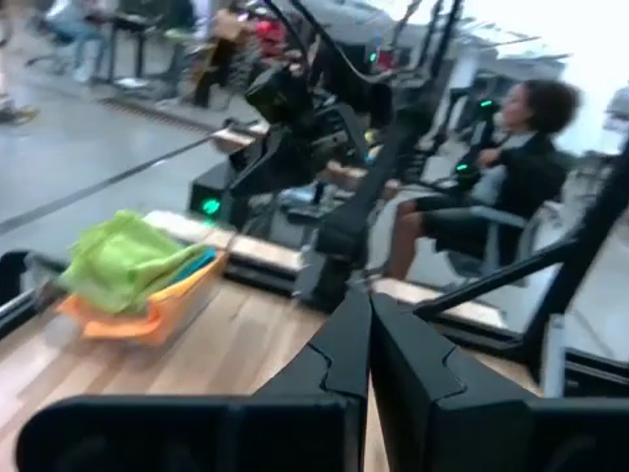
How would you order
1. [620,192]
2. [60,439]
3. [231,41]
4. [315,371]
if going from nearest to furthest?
[60,439], [315,371], [620,192], [231,41]

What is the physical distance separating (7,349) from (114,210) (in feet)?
8.128

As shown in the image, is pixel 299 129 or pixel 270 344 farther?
pixel 270 344

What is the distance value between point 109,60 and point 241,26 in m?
1.636

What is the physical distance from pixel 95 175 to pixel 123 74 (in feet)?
8.791

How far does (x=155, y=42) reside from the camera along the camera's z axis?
516.7cm

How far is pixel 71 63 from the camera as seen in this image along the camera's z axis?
16.763 feet

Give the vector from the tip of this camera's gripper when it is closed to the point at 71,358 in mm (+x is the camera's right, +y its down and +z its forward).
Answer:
(-298, 123, 396)

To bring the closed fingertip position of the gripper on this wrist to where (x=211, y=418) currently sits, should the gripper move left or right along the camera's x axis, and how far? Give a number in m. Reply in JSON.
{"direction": "left", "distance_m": 0.024}

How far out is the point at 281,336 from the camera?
2.086ft

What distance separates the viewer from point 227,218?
6.811 feet

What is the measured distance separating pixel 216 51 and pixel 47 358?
5.316 meters

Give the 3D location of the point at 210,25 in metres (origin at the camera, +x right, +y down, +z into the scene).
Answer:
(-1.228, -2.498, 5.102)

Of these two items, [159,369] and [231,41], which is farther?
[231,41]

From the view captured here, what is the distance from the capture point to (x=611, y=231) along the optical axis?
59.6 centimetres

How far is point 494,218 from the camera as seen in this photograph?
173.2 centimetres

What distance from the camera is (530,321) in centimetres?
69.2

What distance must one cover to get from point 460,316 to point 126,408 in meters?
0.800

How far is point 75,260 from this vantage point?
1.725 ft

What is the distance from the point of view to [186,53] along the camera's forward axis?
17.112 feet

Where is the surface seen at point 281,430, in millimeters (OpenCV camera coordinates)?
(-3, 16, 34)

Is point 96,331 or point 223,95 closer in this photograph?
point 96,331

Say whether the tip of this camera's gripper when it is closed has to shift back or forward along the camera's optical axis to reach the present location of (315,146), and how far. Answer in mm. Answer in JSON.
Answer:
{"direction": "forward", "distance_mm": 372}

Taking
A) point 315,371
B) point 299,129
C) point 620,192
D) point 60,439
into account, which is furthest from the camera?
point 620,192

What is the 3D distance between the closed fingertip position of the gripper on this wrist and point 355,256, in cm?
58.9

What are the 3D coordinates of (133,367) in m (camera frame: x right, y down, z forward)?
(-0.215, 0.157, 0.513)

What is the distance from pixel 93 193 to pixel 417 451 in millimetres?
3240
